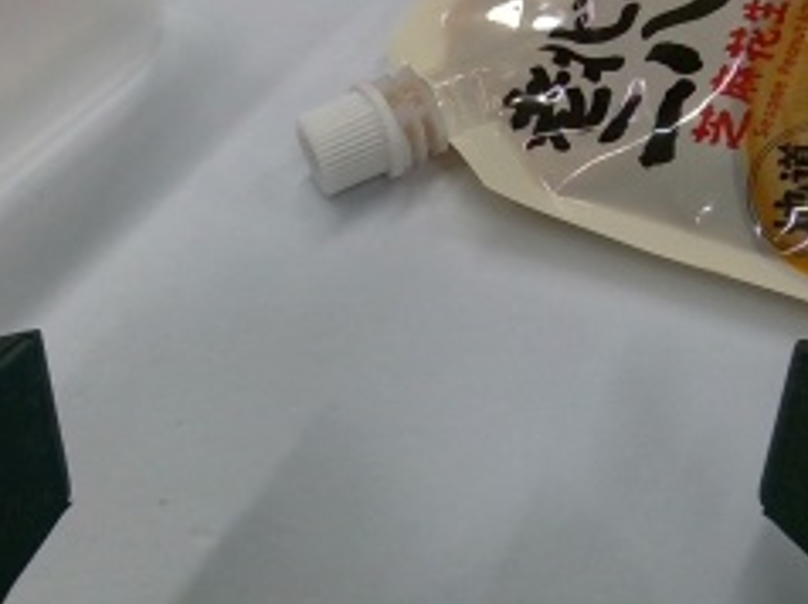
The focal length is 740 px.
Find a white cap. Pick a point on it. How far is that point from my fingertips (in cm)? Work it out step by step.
Where the fingertips would meet: pixel (429, 393), depth ≈ 11.2 cm
White cap: pixel (351, 134), depth ≈ 14.6 cm
Ahead = object depth - fingertip depth = 14.6 - 11.2 = 3.4 cm
Right of the fingertips ≈ -1.2 cm
Down from the fingertips ≈ -5.1 cm
Distance = √(ahead² + right² + down²) = √(3.4² + (-1.2)² + (-5.1)²) = 6.2 cm
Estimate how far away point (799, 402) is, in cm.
8.4
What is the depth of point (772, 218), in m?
0.130
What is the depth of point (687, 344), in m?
0.132
